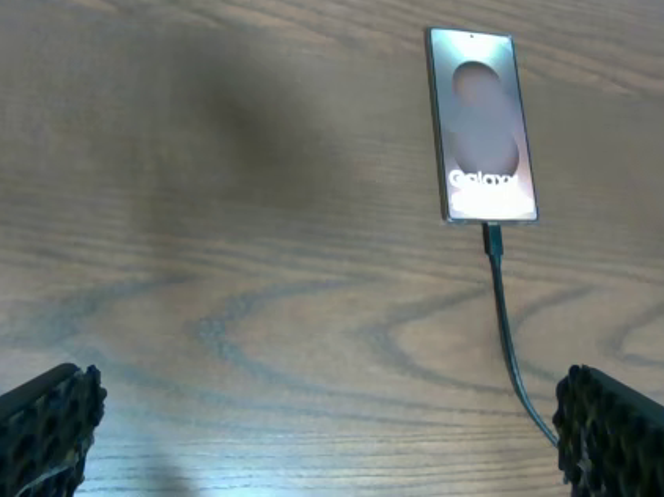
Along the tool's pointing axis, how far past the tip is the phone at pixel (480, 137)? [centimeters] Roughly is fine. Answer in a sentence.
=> Along the gripper's pointing direction, the phone at pixel (480, 137) lies ahead of the fingertips by 32 cm.
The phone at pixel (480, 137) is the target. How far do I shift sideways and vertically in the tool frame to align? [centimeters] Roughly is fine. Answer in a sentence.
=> In the gripper's own frame, pointing the fingers straight at the phone at pixel (480, 137) calls for a shift of 12 cm to the right and 5 cm down.
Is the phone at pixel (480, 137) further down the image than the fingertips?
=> No.
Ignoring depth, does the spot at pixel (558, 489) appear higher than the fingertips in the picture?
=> No.
